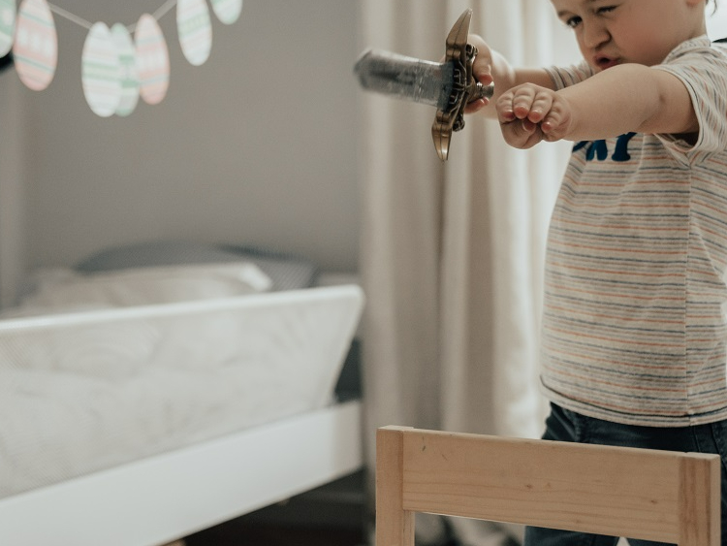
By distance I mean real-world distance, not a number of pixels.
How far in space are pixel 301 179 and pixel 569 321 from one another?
157cm

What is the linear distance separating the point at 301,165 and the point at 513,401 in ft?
2.52

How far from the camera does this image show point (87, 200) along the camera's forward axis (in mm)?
2799

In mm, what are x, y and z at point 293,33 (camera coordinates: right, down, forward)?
(-160, -546, 2619)

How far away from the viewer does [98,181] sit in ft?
9.15

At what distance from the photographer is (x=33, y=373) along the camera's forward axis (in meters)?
1.41

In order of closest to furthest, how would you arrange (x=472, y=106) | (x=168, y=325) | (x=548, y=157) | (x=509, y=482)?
1. (x=509, y=482)
2. (x=472, y=106)
3. (x=168, y=325)
4. (x=548, y=157)

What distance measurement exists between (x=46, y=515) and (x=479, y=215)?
1.11 m

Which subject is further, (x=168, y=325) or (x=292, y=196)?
(x=292, y=196)

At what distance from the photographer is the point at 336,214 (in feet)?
8.52

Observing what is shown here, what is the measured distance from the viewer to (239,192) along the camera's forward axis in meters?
2.67

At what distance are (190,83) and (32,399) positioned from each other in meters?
1.40

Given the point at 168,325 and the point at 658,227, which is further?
the point at 168,325

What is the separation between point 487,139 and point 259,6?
71 cm

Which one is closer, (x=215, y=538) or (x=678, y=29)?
(x=678, y=29)

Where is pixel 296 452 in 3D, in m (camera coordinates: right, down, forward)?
(-0.12, 0.33, 2.11)

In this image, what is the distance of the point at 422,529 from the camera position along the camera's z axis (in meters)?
2.33

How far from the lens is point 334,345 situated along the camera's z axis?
2.15 m

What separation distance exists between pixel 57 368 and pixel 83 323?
0.07 m

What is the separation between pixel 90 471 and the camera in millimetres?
1623

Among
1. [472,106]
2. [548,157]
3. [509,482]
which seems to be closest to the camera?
[509,482]

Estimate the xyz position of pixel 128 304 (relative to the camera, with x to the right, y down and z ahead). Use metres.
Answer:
(-0.43, 0.06, 2.12)

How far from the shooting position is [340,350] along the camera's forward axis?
218 cm
